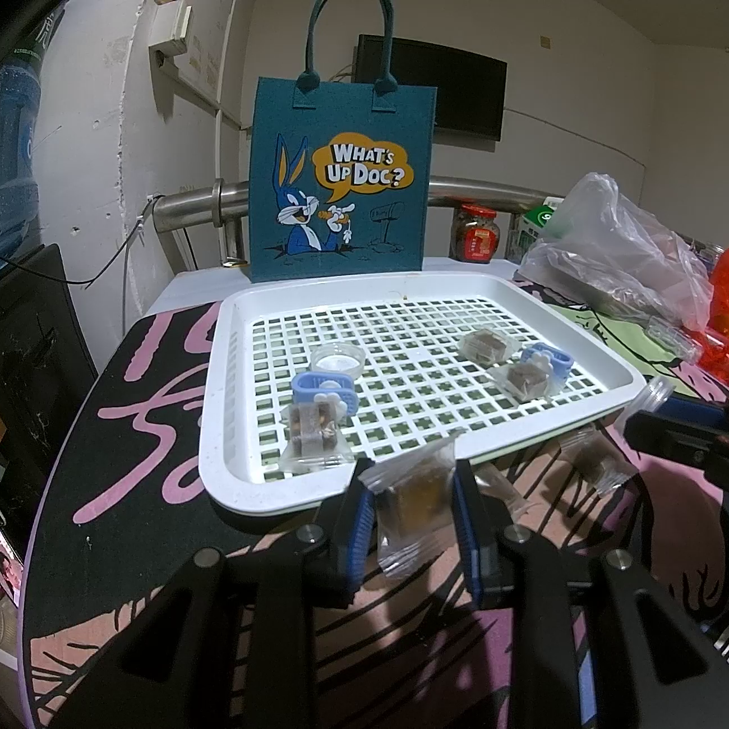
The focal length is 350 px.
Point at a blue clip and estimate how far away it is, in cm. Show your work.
Position in the image: (307, 383)
Opposite edges: (291, 381), (358, 398)
Apparent size = √((358 - 291)² + (398 - 381)²) = 69 px
Physical size ≈ 4.3 cm
Distance = focal length · physical size / apparent size = 350 · 4.3 / 69 = 21.8 cm
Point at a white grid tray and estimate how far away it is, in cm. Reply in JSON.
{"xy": [419, 391], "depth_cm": 23.8}
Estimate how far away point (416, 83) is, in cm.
113.0
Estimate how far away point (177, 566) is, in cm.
12.1
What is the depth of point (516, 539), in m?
0.076
